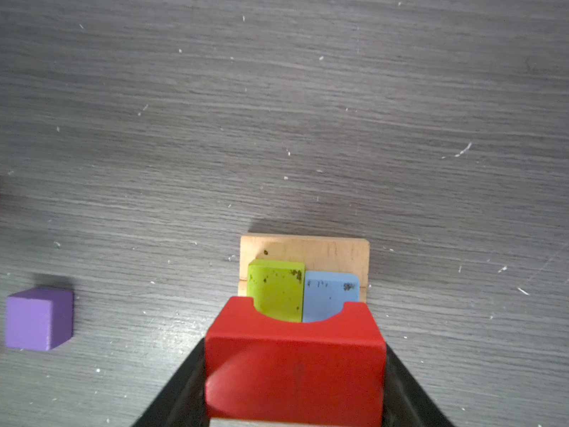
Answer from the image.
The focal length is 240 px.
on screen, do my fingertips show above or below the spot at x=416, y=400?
above
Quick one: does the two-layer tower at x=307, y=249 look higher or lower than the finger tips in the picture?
higher
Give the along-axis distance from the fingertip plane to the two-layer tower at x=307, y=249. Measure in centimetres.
5 cm
